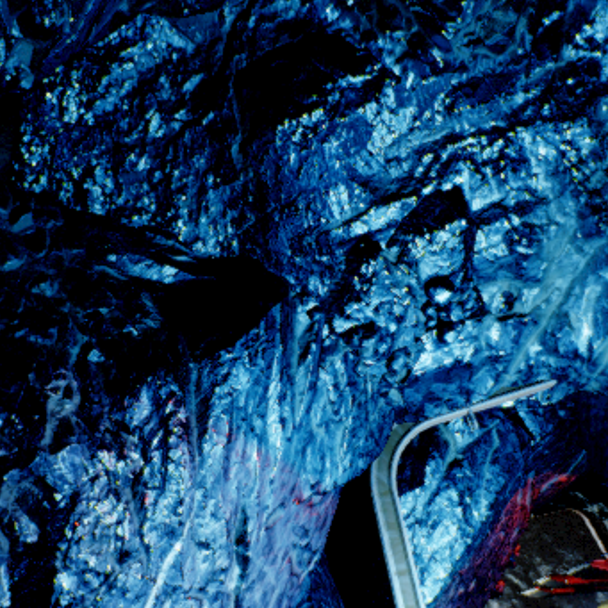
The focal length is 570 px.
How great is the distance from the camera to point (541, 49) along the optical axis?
3.05 meters

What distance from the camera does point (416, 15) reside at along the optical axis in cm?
261

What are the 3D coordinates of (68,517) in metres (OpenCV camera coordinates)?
(-0.91, 0.84, 2.15)

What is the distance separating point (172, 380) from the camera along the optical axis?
2.59 meters

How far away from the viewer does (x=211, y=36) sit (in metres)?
2.63

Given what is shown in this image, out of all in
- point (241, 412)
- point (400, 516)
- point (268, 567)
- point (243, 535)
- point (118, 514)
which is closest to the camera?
point (118, 514)

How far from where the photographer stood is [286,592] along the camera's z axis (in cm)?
370

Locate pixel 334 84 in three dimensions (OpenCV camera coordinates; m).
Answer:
(0.15, -1.01, 2.82)

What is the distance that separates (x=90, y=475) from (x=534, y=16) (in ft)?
9.29

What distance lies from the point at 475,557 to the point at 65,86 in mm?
4496

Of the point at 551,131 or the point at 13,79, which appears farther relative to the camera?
the point at 551,131

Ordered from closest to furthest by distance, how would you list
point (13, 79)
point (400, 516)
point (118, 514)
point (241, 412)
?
point (13, 79)
point (118, 514)
point (241, 412)
point (400, 516)

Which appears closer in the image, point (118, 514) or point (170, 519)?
point (118, 514)

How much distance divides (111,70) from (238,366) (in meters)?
1.41

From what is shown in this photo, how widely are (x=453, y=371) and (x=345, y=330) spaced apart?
1.20 m

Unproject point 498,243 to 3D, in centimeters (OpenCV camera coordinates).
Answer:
(123, -36, 364)

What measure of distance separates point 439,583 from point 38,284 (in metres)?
3.74

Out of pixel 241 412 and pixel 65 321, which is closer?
pixel 65 321

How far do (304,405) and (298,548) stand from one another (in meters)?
1.11

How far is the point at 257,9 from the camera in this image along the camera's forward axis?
2627 millimetres

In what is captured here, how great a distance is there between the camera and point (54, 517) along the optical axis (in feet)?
7.03

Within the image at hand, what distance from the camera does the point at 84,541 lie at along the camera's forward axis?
7.24ft

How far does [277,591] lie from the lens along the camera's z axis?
11.8ft
